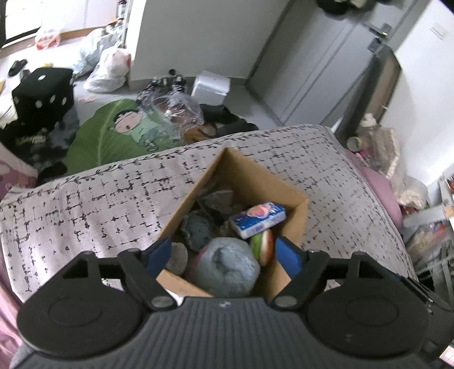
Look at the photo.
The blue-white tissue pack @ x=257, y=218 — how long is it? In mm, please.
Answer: 77 mm
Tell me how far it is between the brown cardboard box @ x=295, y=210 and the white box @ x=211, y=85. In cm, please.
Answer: 104.9 cm
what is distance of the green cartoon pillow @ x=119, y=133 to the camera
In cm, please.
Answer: 88.1 cm
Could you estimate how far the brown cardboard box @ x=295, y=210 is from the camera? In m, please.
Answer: 0.314 m
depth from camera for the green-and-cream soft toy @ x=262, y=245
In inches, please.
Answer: 11.0 in
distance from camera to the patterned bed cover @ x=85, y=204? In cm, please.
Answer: 26.1 cm
